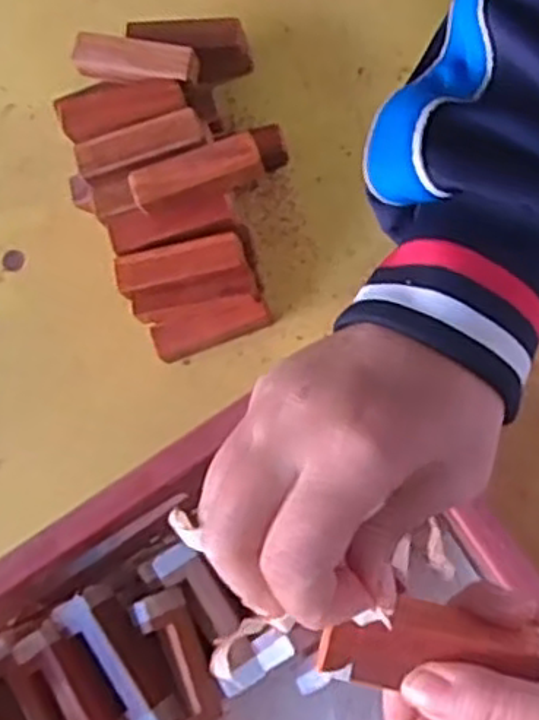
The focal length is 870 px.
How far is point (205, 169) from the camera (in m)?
0.52
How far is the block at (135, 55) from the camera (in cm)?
56.6
